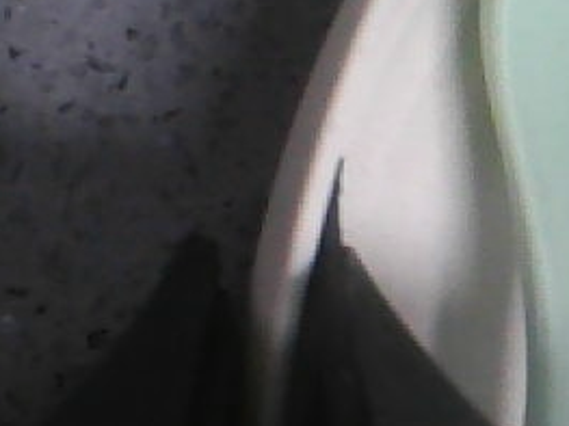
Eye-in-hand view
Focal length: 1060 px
### How far off is the spot at pixel (334,165) from whoever took this picture? (in centimetres) Digits only.
11.9

### How much is the distance from the spot at pixel (416,7) to the spot at pixel (334,165)? (in centimetres) Digits only.
3.8

### How far does the spot at pixel (197,171) lie from the point of view of this shot? (in centimetres) Digits only.
14.7

### What's the z-distance of the spot at pixel (416,7) from the camera? (in centimetres) Digits only.
14.5

### Pick the farther one: the spot at pixel (3,295) or the spot at pixel (490,152).
spot at pixel (490,152)

